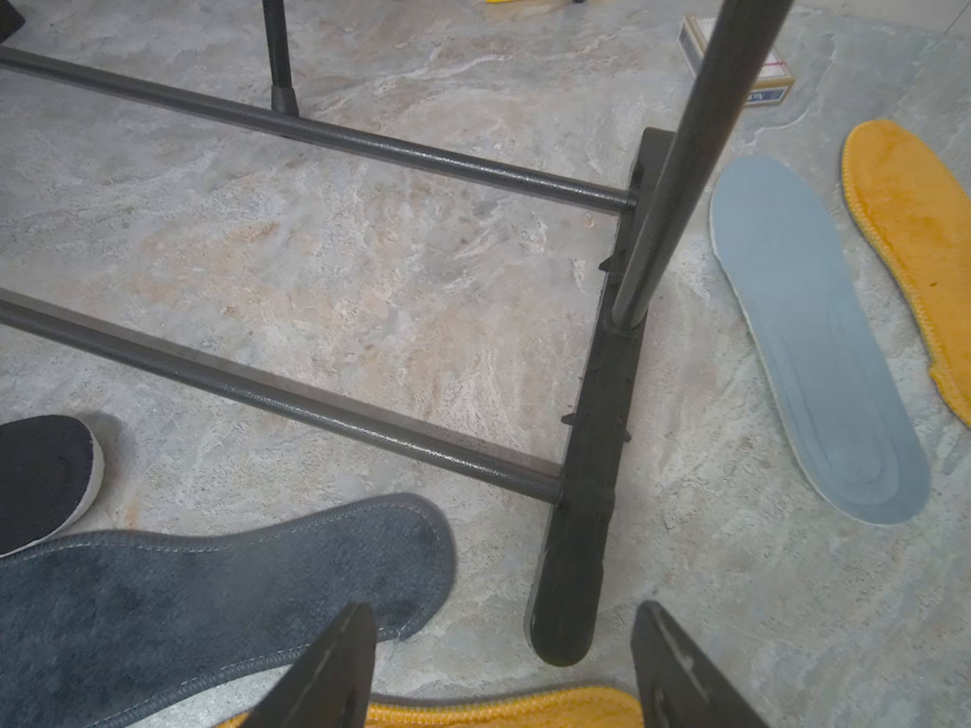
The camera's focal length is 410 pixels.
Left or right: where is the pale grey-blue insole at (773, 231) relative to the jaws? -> Right
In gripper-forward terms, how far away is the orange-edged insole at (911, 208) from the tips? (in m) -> About 0.249 meters
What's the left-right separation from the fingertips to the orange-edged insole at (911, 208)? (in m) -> Right: 0.288 meters
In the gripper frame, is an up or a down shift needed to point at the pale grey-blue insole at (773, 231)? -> Up
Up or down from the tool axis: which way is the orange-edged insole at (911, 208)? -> Up
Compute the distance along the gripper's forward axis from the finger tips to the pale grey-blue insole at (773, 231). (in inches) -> About 9.5 inches
